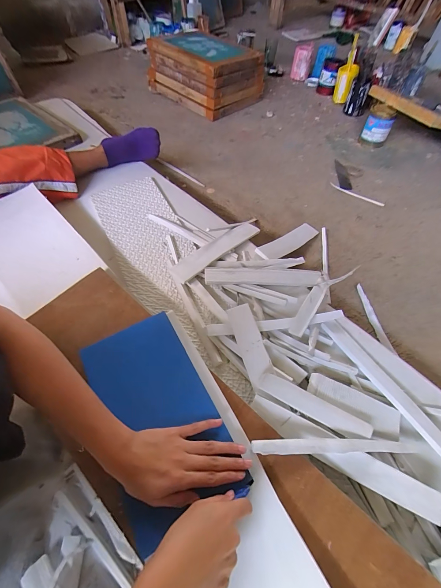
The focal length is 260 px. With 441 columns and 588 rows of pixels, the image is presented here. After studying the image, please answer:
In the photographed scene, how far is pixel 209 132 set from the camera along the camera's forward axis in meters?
1.208

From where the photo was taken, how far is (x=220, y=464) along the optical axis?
33.3 centimetres

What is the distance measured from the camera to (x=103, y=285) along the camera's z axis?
0.526 meters

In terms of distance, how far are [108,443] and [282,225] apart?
2.489 ft

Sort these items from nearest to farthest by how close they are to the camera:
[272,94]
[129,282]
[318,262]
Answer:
[129,282], [318,262], [272,94]

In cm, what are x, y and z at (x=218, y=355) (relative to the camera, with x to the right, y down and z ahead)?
(-0.4, 12.0, 50.3)

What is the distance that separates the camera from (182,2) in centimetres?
183.8

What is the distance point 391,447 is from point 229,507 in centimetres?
27.5

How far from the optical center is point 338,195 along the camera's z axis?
3.064 feet

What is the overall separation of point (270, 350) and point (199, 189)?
0.697m

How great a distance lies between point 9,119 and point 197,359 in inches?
47.00

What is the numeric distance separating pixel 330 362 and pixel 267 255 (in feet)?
1.002

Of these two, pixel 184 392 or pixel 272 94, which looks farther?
pixel 272 94

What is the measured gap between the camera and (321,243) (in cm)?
80.7

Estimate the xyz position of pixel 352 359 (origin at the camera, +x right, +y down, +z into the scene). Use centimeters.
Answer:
(25.7, 12.8, 50.6)

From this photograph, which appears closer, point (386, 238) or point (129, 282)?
point (129, 282)

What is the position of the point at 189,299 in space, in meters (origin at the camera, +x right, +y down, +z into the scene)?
(-0.069, 0.011, 0.581)

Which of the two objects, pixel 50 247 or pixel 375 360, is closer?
pixel 375 360

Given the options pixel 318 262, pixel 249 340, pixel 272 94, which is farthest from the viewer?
pixel 272 94

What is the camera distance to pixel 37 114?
1.011 meters

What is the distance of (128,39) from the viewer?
174.8 cm

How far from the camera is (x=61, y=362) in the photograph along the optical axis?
11.73 inches

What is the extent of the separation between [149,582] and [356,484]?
320 millimetres
